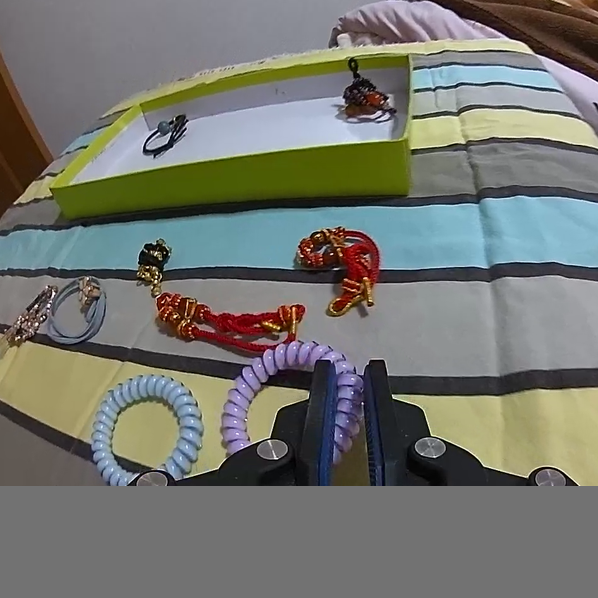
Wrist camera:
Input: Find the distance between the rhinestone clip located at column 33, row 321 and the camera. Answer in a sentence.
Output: The distance from the camera to the rhinestone clip located at column 33, row 321 is 21.0 cm.
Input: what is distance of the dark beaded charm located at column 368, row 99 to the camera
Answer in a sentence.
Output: From the lens, the dark beaded charm located at column 368, row 99 is about 26.5 cm away.
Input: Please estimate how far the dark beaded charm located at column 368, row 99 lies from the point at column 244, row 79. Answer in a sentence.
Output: The Euclidean distance from the dark beaded charm located at column 368, row 99 to the point at column 244, row 79 measures 12.9 cm.
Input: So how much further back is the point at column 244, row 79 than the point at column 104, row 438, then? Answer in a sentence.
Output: Relative to the camera, the point at column 244, row 79 is deeper than the point at column 104, row 438 by 20.0 cm.
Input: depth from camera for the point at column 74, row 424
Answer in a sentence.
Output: In camera coordinates, the point at column 74, row 424 has a depth of 14.7 cm.
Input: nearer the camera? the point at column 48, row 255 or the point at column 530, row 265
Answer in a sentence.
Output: Between the point at column 530, row 265 and the point at column 48, row 255, the nearer to the camera turns out to be the point at column 530, row 265.
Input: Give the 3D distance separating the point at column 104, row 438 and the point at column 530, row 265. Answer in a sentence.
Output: The actual distance between the point at column 104, row 438 and the point at column 530, row 265 is close to 19.6 cm.
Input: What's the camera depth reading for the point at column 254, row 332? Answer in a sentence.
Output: Looking through the camera, the point at column 254, row 332 is about 15.9 cm away.
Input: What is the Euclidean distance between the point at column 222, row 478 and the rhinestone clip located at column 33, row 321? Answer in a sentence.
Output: The straight-line distance between the point at column 222, row 478 and the rhinestone clip located at column 33, row 321 is 21.7 cm.
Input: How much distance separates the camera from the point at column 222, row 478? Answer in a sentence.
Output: The z-distance from the camera to the point at column 222, row 478 is 6.6 cm.
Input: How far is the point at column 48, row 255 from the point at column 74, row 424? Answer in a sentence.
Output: The distance separating the point at column 48, row 255 and the point at column 74, row 424 is roughly 16.5 cm.
